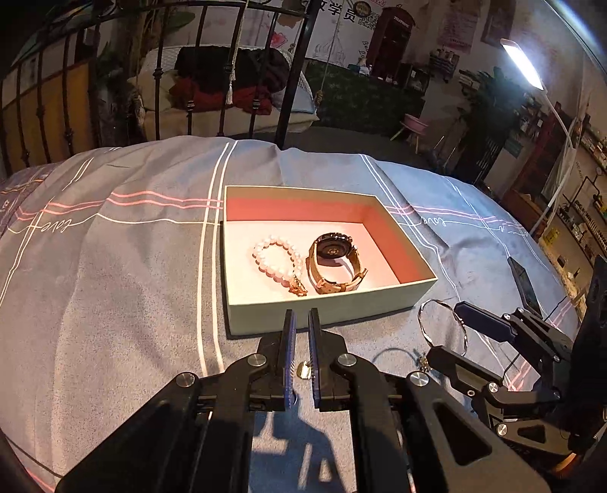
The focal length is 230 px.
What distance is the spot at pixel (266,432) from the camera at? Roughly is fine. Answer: 12 centimetres
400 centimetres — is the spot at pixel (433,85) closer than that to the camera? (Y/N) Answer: Y
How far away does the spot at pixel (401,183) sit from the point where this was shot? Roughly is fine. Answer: 45 centimetres
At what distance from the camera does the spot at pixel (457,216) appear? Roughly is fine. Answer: 42 centimetres
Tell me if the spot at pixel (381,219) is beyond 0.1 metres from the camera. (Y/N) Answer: Y
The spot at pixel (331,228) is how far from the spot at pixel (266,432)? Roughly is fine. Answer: 25 centimetres
